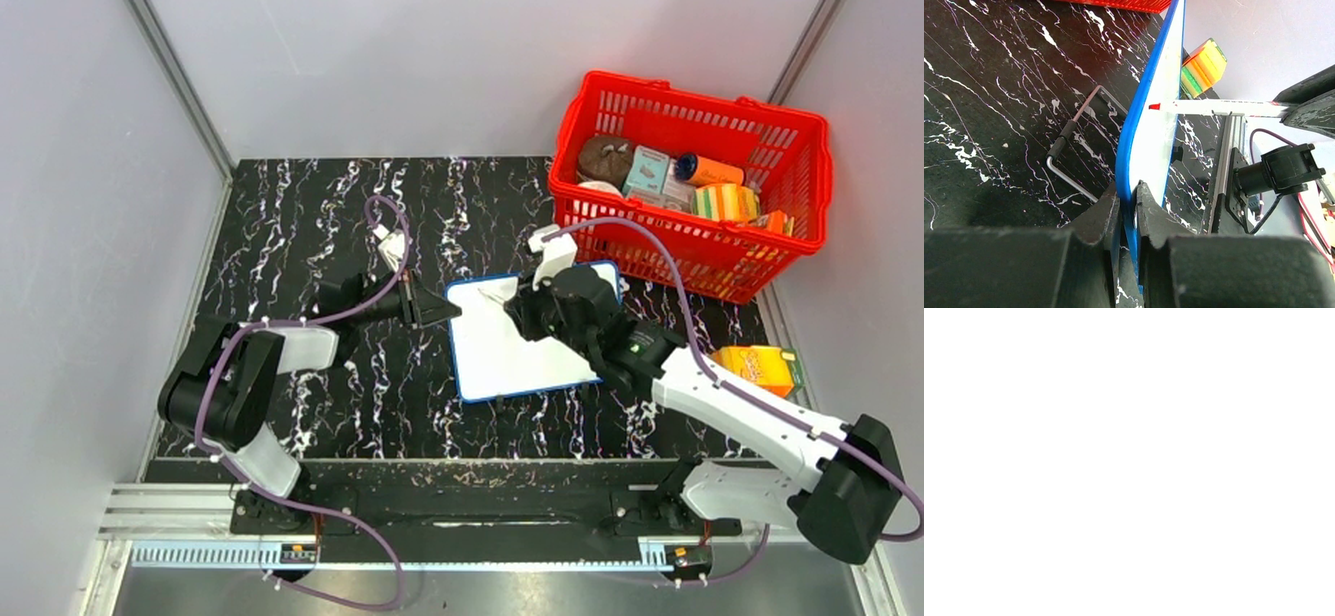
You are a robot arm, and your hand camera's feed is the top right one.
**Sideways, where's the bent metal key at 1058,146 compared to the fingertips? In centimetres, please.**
7.7 centimetres to the left.

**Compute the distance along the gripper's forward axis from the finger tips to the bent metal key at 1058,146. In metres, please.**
0.101 metres.

